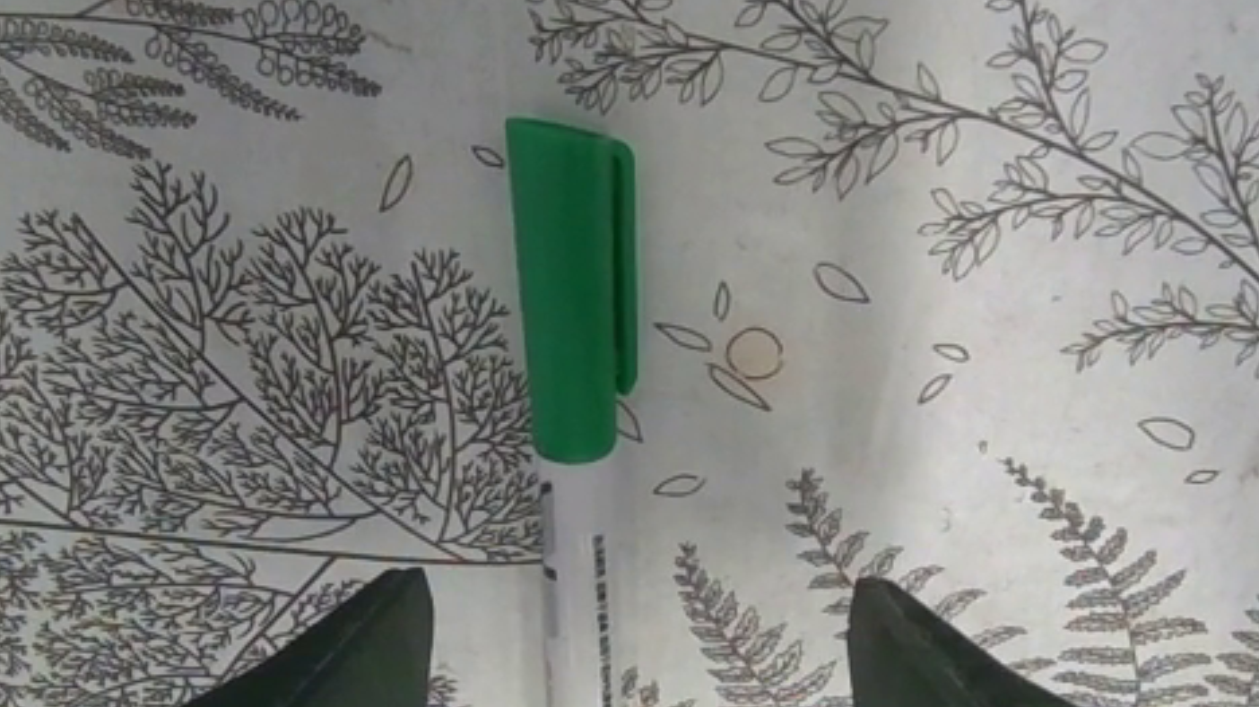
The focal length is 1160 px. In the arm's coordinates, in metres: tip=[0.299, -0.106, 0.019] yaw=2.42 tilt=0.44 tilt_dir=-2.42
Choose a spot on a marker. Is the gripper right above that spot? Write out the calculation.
Marker: at (574, 165)
Spot straight below the gripper: (639, 542)
Gap right in the picture ≈ -0.008 m
Gap up in the picture ≈ 0.054 m
Picture right, in the arm's axes = (cos(yaw), sin(yaw)) = (cos(2.42), sin(2.42)) = (-0.751, 0.661)
Picture up, in the arm's axes = (-sin(yaw), cos(yaw)) = (-0.661, -0.751)
Move = gap right × picture right + gap up × picture up = -0.008 × (-0.751, 0.661) + 0.054 × (-0.661, -0.751) = (-0.030, -0.046) m
New position = tip + move = (0.299, -0.106) + (-0.030, -0.046) = (0.269, -0.152) m
Length of the move = √((-0.030)² + (-0.046)²) = 0.055 m
Lined up (within 0.02 m)? 0.055 ≥ 0.02, so no
